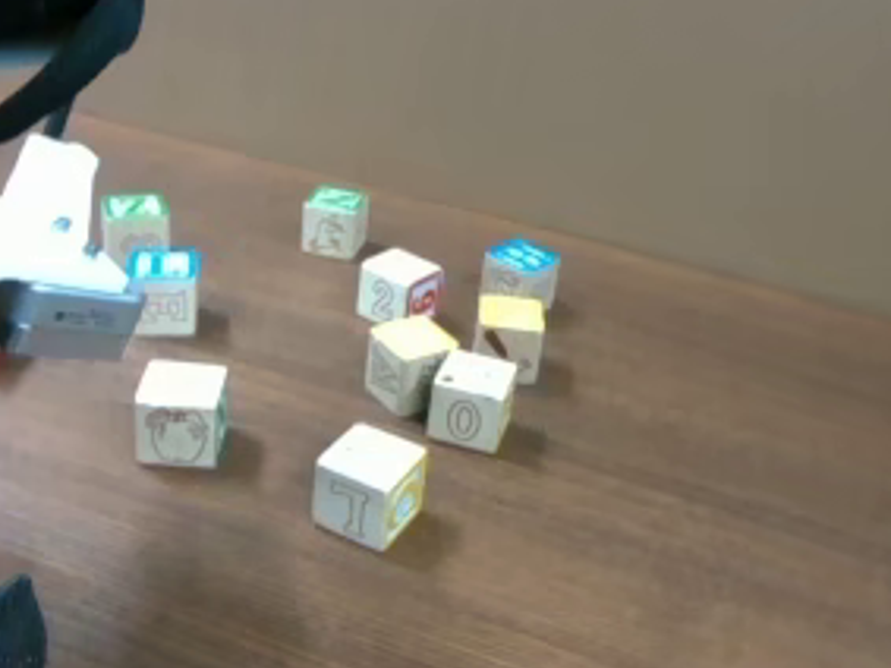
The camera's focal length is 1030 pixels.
<question>Does the cream oval-marked cube at 369,493 fit in 17 millimetres of space side to side? (yes/no)</question>
<answer>No.</answer>
<question>how wide would u say the small wooden cube at 181,395 is
No need to be exact.</question>
<answer>33 millimetres.</answer>
<question>Between the small wooden cube at 181,395 and the cream oval-marked cube at 369,493, how far is it? No need to be exact.</question>
<answer>87 millimetres.</answer>
